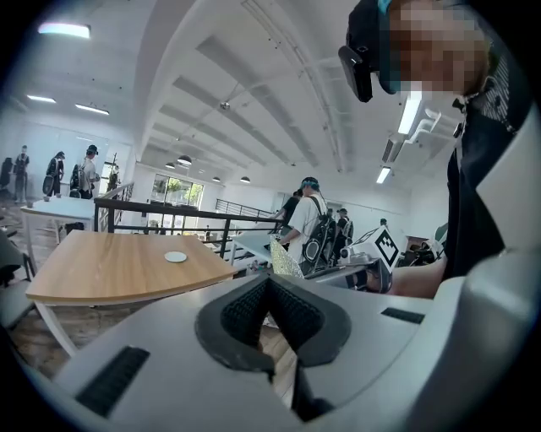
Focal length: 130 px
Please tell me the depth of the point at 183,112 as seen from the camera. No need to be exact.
10 ft
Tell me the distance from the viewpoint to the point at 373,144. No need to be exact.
8 ft
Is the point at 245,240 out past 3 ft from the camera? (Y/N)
Y
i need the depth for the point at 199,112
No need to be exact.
10 ft
